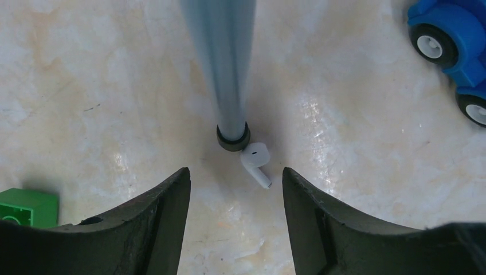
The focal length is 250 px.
How far sideways must you move the gripper to be aligned with the green cube seen at (29, 206)?
[a] 12.9cm to the left
[b] 12.9cm to the right

a

